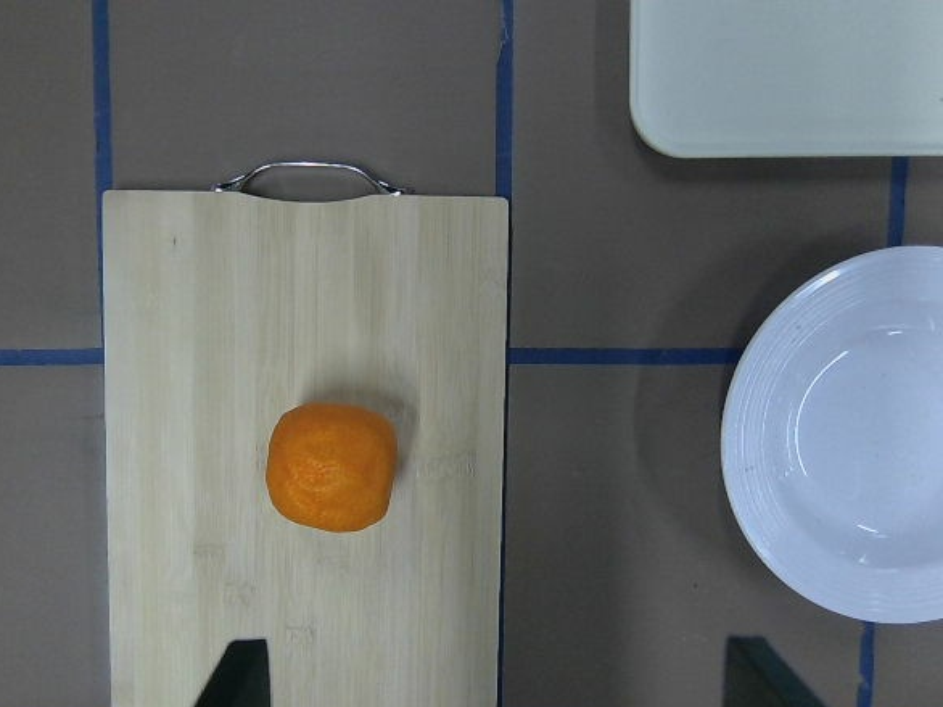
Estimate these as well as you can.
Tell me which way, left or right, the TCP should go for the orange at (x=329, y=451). left
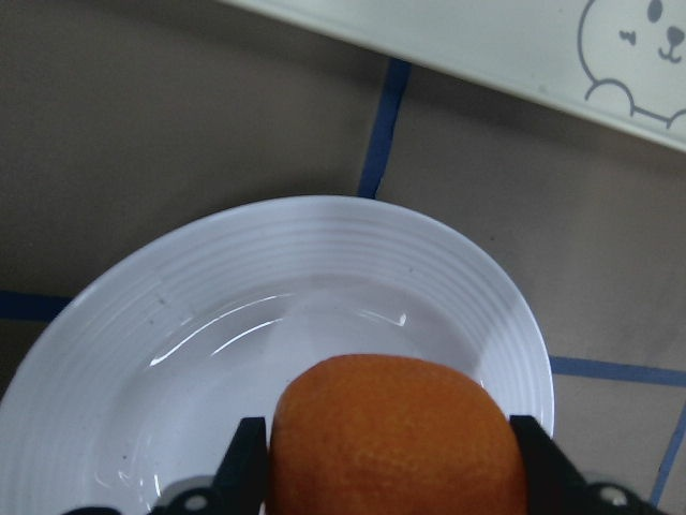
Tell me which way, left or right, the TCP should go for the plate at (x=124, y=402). left
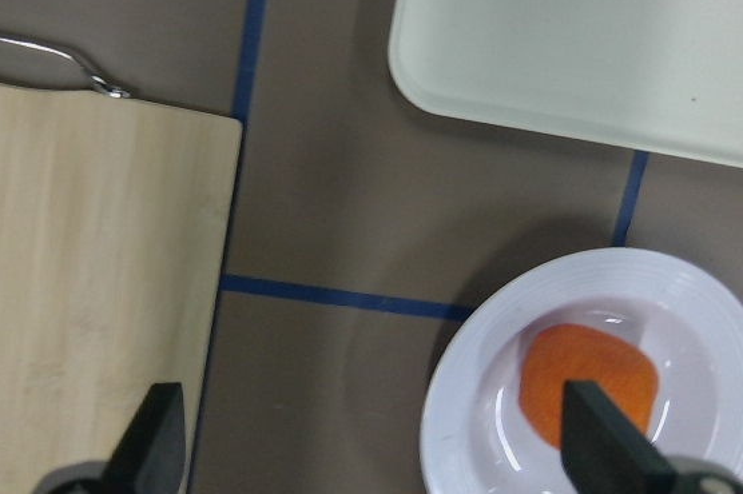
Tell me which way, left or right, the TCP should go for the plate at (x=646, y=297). right
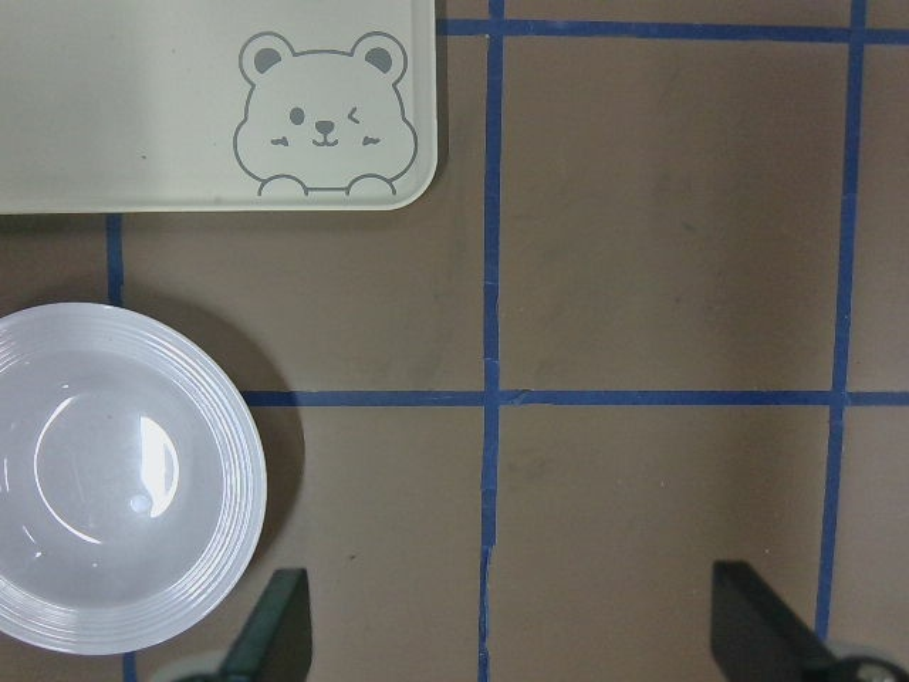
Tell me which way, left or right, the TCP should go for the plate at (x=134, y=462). left
